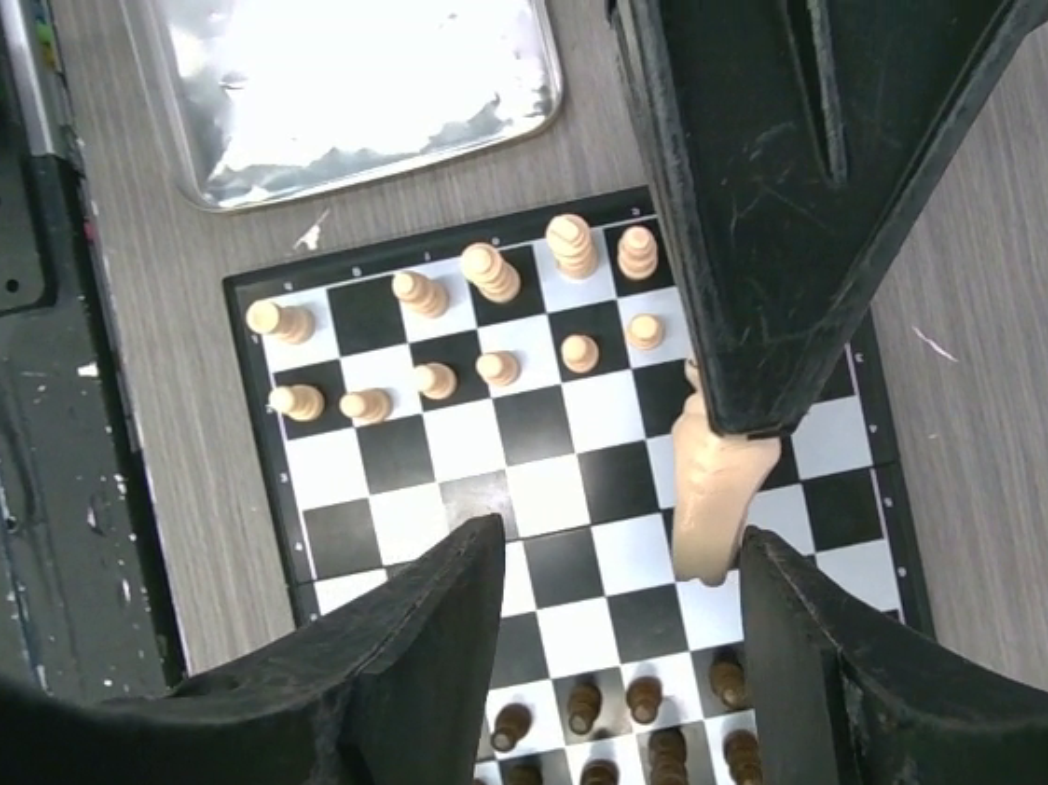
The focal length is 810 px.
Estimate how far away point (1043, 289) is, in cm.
37.0
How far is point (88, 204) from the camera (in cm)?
38.7
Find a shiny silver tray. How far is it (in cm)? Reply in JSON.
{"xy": [317, 94], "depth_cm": 37.1}
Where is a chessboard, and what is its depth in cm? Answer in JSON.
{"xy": [543, 448], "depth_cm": 35.8}
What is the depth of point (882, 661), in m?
0.084
